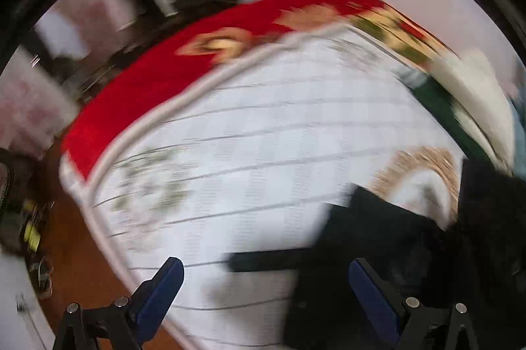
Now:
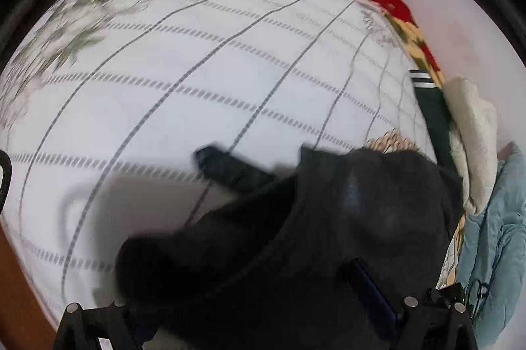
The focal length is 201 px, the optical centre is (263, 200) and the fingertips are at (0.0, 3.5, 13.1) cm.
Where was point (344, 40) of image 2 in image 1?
[329, 99]
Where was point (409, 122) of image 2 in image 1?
[413, 131]
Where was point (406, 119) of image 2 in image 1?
[409, 130]
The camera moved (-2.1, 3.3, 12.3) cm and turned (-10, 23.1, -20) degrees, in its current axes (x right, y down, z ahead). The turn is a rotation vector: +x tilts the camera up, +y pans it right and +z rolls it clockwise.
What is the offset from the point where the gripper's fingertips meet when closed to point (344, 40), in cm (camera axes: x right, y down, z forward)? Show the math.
In image 1: (329, 99)
Lens distortion: too large to triangulate
Estimated depth: about 16.7 cm
Right of the camera: about 9.8 cm
Down from the camera: about -19.4 cm
From the fingertips = (right, down, depth) - fingertips = (9.8, -19.4, 16.7) - (0.0, 3.5, 13.1) = (9.8, -22.9, 3.6) cm
If I closed now, would that point be between the fingertips? no
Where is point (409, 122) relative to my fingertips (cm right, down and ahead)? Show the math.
In image 1: (413, 131)
Lens distortion: too large to triangulate
Estimated depth: about 21.2 cm
Right of the camera: about 20.8 cm
Down from the camera: about -11.1 cm
From the fingertips = (right, down, depth) - fingertips = (20.8, -11.1, 21.2) - (0.0, 3.5, 13.1) = (20.8, -14.6, 8.1) cm
If I closed now, would that point be between the fingertips? no
